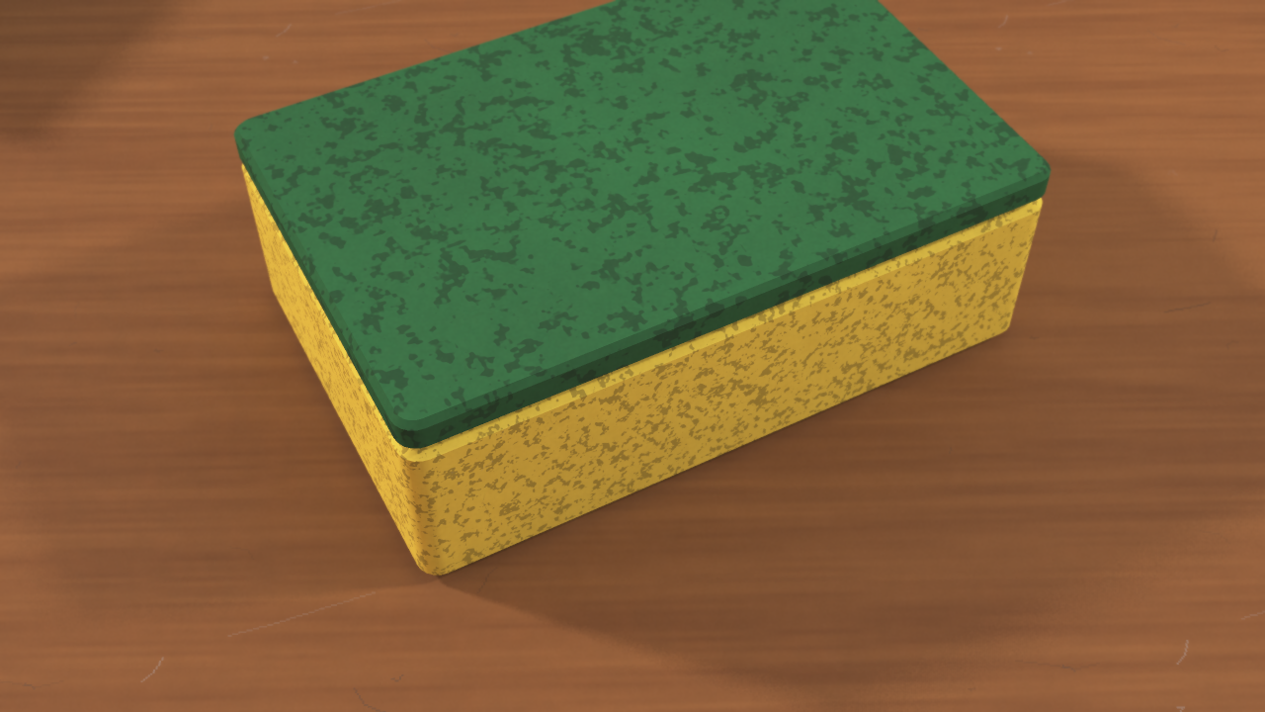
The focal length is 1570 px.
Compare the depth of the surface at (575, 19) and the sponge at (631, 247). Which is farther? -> the surface at (575, 19)
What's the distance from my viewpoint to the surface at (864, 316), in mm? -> 250mm
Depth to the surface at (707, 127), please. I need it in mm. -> 256mm
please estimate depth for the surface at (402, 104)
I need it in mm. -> 259mm
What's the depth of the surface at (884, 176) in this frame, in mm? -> 248mm
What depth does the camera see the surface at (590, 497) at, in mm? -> 248mm
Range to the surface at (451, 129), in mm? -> 255mm
